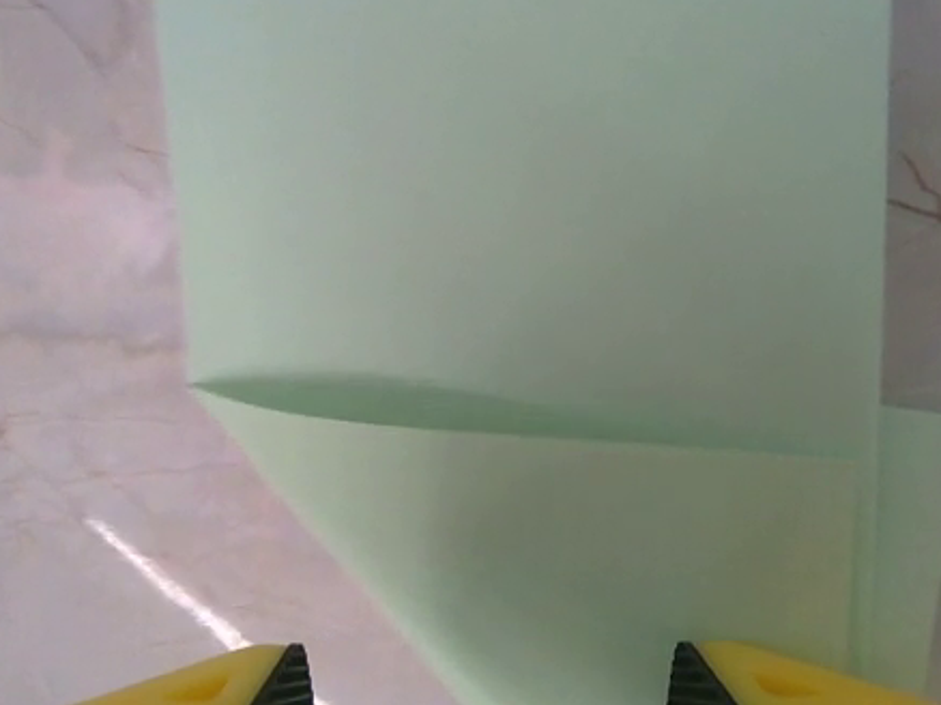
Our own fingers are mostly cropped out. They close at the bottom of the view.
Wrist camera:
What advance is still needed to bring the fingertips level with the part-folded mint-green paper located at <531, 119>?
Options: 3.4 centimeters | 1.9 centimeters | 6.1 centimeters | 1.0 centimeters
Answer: 3.4 centimeters
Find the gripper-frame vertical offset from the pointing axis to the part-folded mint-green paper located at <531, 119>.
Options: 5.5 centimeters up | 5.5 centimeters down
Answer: 5.5 centimeters up
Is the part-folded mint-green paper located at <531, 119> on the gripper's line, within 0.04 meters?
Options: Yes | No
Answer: No
